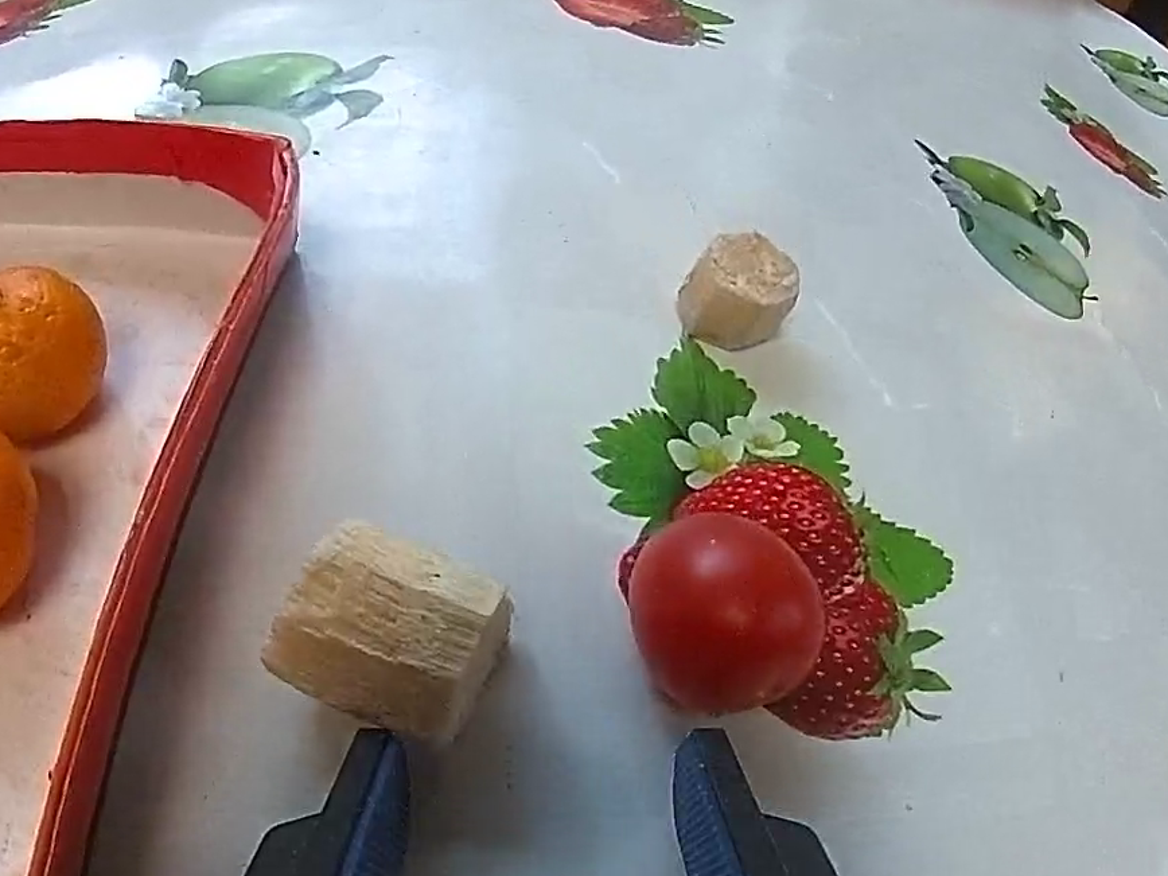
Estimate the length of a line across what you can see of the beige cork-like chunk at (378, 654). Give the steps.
Actual size ≈ 2.7 cm
Endpoints: (347, 717), (431, 549)
Size in pixels = sqrt((431 - 347)^2 + (717 - 549)^2) = 188 px
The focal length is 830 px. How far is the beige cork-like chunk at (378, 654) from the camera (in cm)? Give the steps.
Depth = focal length * actual size / size in pixels = 830 * 2.7 / 188 = 11.9 cm
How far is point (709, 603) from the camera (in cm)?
12.4
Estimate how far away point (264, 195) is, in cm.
16.6
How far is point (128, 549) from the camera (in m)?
0.11
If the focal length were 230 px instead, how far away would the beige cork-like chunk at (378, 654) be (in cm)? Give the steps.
Depth = focal length * actual size / size in pixels = 230 * 2.7 / 188 = 3.3 cm
